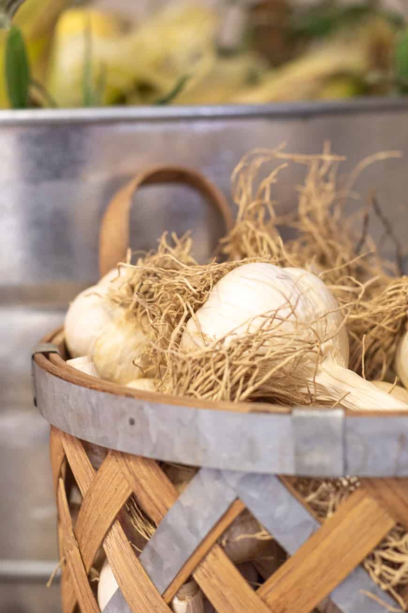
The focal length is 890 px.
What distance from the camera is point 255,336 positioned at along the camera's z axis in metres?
0.30

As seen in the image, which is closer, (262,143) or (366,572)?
(366,572)

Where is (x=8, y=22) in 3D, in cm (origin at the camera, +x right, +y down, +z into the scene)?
(-9, -13, 41)

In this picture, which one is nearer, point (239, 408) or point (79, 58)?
point (239, 408)

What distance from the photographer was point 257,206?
459 millimetres

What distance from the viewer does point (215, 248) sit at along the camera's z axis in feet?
1.56

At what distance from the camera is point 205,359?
31 centimetres

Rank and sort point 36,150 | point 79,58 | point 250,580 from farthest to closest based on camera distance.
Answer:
point 79,58
point 36,150
point 250,580

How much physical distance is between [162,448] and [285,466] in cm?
4

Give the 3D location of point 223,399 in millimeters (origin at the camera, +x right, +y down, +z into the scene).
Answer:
(7, 31, 298)

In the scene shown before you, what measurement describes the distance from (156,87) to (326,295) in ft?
1.23

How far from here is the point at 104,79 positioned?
0.59 m

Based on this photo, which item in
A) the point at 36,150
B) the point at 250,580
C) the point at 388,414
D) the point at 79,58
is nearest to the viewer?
the point at 388,414

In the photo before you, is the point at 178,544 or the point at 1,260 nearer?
the point at 178,544

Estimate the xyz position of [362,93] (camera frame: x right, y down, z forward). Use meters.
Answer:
(0.13, -0.17, 0.72)

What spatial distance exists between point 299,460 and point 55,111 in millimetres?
260

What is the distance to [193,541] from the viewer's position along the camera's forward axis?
0.89 ft

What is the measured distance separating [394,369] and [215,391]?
108mm

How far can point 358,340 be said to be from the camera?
0.38 m

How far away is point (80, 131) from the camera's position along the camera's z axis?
17.8 inches

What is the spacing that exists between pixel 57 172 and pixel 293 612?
0.90ft

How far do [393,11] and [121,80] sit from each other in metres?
0.33

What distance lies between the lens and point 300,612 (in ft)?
0.86
